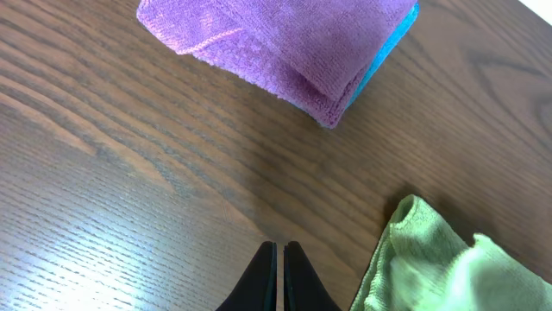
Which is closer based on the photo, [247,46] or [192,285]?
[247,46]

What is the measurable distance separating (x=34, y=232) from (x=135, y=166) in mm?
74

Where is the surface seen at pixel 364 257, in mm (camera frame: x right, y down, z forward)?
(73, 86, 237)

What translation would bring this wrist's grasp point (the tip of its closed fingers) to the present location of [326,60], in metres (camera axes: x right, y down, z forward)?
(0.030, -0.091, 0.074)

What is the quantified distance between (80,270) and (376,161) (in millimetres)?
238

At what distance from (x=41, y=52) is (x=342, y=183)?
9.51 inches

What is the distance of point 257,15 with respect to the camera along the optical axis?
0.157m

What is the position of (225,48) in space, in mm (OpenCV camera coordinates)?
(-34, -69, 179)

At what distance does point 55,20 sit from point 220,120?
0.132 m

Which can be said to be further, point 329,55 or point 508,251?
point 508,251

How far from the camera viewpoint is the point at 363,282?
0.763 ft

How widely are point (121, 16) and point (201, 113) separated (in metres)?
0.092

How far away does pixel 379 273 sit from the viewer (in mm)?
218

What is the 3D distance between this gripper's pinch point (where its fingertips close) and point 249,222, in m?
0.123

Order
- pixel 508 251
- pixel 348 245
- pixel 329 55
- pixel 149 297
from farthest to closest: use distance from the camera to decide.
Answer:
pixel 508 251
pixel 348 245
pixel 149 297
pixel 329 55

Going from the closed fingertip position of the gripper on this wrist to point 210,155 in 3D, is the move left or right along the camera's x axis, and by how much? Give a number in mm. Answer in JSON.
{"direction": "left", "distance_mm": 51}

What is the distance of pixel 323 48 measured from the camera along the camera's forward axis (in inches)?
6.50

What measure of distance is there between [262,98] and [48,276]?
7.50 inches

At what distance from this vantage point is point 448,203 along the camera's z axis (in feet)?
0.863

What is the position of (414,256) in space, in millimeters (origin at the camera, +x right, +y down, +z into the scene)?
(109, 80, 223)

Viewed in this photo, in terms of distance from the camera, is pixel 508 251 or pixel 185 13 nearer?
pixel 185 13

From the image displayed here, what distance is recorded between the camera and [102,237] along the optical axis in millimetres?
190

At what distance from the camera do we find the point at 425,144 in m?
0.263

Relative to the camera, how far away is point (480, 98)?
28.5 centimetres

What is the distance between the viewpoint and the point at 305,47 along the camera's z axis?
0.164 m

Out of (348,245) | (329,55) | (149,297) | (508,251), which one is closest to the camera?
(329,55)

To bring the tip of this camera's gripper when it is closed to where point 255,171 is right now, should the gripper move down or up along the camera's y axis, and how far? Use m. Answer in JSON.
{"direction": "up", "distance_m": 0.022}
